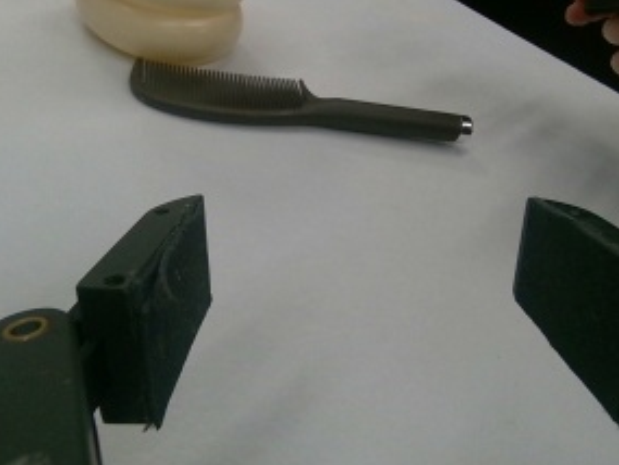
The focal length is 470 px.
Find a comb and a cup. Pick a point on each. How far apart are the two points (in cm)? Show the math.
Comb: at (287, 103), depth ≈ 28.9 cm
Cup: at (166, 3), depth ≈ 25.9 cm
Difference across the image ≈ 8.1 cm
Depth difference = 28.9 - 25.9 = 3.0 cm
Distance = sqrt(difference across the image^2 + depth difference^2) = sqrt(8.1^2 + 3.0^2) = 8.6 cm
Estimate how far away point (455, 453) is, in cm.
17.6
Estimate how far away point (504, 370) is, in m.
0.210
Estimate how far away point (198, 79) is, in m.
0.281
